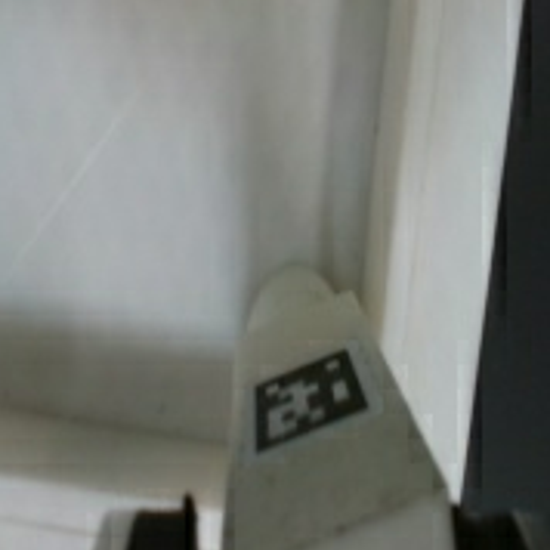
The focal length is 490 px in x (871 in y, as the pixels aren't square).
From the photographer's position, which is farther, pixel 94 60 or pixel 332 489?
pixel 94 60

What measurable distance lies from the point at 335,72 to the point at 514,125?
59 millimetres

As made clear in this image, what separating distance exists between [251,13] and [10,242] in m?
0.080

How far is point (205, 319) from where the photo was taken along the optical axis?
0.495 ft

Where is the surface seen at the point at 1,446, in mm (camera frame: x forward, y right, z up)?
(136, -75, -26)

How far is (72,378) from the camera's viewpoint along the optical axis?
5.92 inches

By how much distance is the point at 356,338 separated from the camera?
0.102 meters

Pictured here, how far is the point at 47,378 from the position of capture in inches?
5.90

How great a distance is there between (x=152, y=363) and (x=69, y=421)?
27mm

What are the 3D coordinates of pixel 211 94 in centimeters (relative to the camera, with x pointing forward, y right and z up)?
(14.4, -1.9, 3.0)

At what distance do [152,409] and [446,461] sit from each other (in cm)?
8.8

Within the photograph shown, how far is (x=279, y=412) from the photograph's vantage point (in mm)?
89

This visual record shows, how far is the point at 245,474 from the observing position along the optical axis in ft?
0.259

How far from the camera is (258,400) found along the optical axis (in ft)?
0.310

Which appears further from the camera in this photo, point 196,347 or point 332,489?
point 196,347

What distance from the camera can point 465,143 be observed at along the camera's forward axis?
0.408ft

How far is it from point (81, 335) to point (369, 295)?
8.6 cm

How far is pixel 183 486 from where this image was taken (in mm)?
136

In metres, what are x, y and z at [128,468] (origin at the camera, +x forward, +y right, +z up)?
(0.138, -0.041, -0.030)

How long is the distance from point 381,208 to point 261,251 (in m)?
0.037
